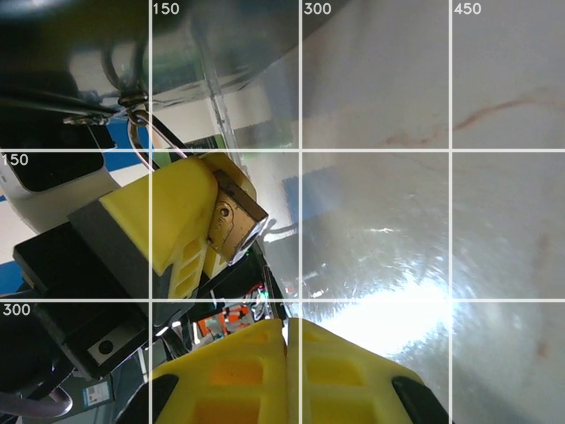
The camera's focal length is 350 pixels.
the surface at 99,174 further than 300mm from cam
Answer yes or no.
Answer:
no
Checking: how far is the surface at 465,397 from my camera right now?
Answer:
~71mm
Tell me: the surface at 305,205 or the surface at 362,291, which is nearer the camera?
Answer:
the surface at 362,291
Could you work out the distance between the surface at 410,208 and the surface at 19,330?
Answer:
~215mm
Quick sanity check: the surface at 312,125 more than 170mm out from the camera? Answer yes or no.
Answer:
no
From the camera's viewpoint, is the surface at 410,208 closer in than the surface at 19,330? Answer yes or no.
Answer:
yes
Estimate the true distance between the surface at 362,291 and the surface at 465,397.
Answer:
~48mm
